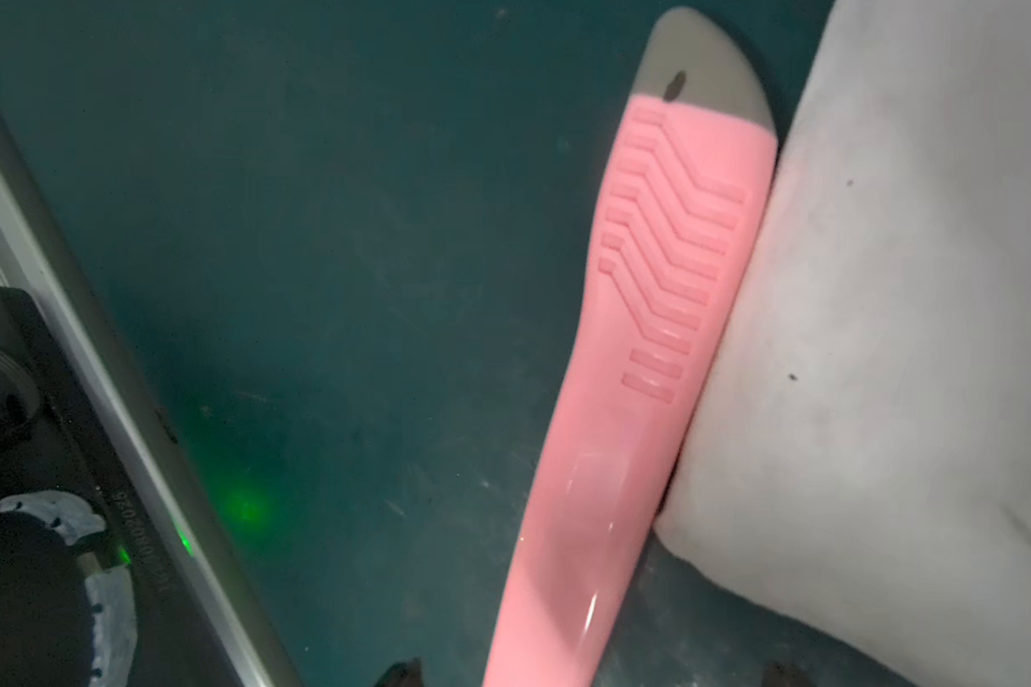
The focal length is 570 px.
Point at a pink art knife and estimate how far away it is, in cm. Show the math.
Position in the image: (630, 405)
Opposite edges: (566, 372), (694, 412)
Span in the image = √((694 - 566)² + (412 - 372)²) = 134 px
True span ≈ 2.8 cm
Depth = focal length · true span / span in the image = 570 · 2.8 / 134 = 11.9 cm
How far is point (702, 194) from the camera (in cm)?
11.2
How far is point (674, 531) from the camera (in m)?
0.124
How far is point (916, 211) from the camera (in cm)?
10.5
